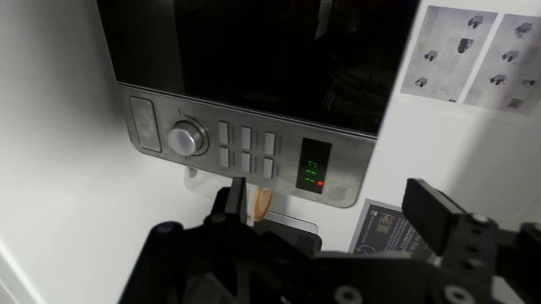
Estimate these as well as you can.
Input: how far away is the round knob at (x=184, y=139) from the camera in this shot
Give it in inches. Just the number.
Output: 11.2
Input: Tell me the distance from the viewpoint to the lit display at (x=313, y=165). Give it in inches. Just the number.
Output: 10.2
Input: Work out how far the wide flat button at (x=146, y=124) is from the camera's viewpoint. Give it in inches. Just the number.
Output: 12.0
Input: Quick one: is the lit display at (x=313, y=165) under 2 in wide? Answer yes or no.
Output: Yes.
